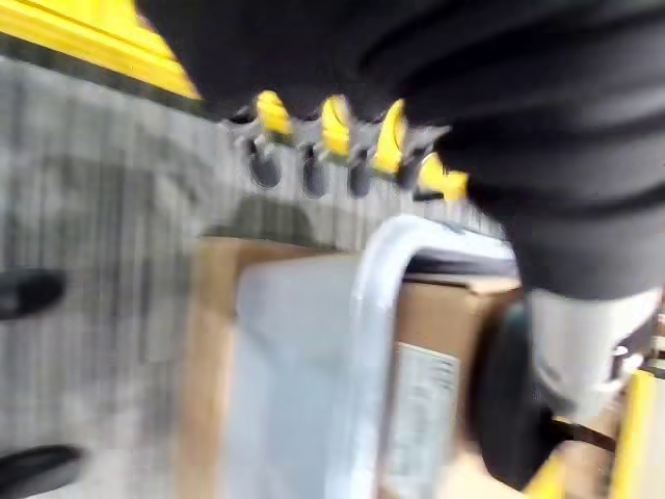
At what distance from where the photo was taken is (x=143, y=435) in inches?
22.11

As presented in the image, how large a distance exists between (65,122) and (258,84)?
0.554 m

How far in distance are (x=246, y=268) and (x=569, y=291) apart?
1.620ft

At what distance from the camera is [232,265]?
1.788 ft

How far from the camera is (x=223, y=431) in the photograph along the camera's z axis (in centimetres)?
50.3

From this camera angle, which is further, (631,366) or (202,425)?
(202,425)

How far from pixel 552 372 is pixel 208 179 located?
2.008 feet

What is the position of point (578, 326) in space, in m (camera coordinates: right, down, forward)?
(0.048, 0.012, 0.065)

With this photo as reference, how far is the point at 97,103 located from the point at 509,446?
649 millimetres

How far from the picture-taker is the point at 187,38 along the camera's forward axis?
66 millimetres

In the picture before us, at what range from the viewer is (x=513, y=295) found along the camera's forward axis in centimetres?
24.3

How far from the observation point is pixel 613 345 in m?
0.064

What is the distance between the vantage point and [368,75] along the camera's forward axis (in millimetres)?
61

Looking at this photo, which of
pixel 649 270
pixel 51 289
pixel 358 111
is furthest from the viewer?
pixel 51 289

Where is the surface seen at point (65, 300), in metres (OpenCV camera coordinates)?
(-0.407, 0.047, 0.480)

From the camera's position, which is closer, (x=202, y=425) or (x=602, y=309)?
(x=602, y=309)

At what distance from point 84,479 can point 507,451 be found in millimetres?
634

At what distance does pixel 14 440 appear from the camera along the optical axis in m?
0.454

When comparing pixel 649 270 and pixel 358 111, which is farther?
pixel 358 111

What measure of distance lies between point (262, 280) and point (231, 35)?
0.428 meters

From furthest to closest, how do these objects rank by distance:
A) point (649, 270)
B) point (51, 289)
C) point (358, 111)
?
point (51, 289), point (358, 111), point (649, 270)

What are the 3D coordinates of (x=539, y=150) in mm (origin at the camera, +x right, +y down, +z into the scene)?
(30, -18, 49)

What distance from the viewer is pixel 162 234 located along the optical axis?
548 millimetres
